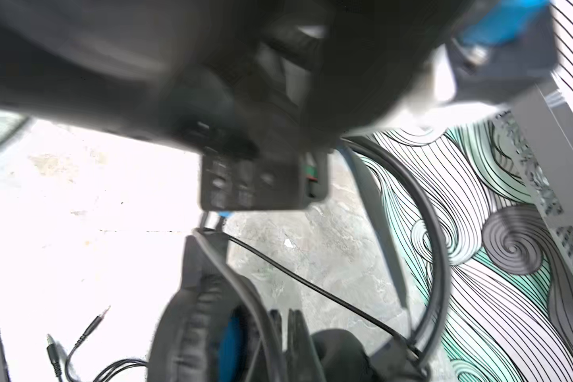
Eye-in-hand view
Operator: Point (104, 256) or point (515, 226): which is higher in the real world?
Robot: point (515, 226)
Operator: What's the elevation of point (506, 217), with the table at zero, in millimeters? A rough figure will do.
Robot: 234 millimeters
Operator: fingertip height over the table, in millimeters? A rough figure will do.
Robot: 367 millimeters
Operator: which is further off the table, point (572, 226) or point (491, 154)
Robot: point (572, 226)
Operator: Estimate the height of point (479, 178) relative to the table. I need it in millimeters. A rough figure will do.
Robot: 223 millimeters
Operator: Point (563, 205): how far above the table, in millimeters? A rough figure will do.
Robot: 356 millimeters
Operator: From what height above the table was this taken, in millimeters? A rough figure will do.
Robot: 460 millimeters
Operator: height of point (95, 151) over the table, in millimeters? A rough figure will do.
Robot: 0 millimeters
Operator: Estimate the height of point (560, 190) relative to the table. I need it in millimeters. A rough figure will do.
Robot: 360 millimeters
